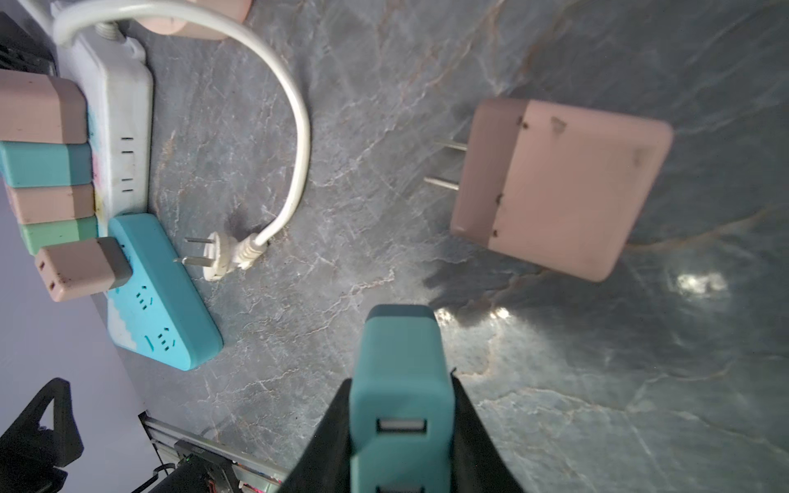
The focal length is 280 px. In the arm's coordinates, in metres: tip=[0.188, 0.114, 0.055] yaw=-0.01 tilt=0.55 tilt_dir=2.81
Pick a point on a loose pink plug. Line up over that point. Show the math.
Loose pink plug: pixel (559, 187)
Where the gripper would land: (446, 326)
Error right in the picture: about 0.038 m
Error up in the picture: about 0.067 m
Picture right, in the arm's axes = (cos(yaw), sin(yaw)) = (cos(-0.01), sin(-0.01)) = (1.000, -0.010)
Picture up, in the arm's axes = (-sin(yaw), cos(yaw)) = (0.010, 1.000)
Move = error right * picture right + error up * picture up = 0.038 * (1.000, -0.010) + 0.067 * (0.010, 1.000) = (0.039, 0.067) m
New position = tip + move = (0.188, 0.114) + (0.039, 0.067) = (0.227, 0.181) m
Distance to move = sqrt(0.039^2 + 0.067^2) = 0.078 m
Already lined up (within 0.02 m)? 0.078 >= 0.02, so no
